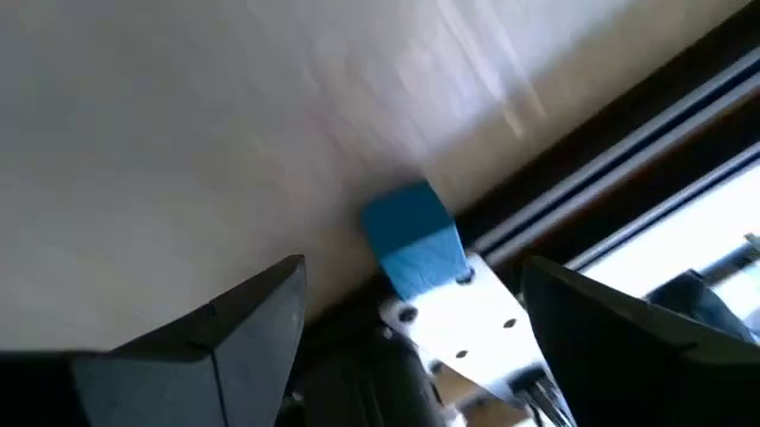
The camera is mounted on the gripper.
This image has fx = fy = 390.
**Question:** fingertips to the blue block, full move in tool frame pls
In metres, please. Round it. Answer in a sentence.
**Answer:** For the jaws to reach the blue block, they need to travel 0.00 meters left, 0.00 meters up and 0.03 meters forward.

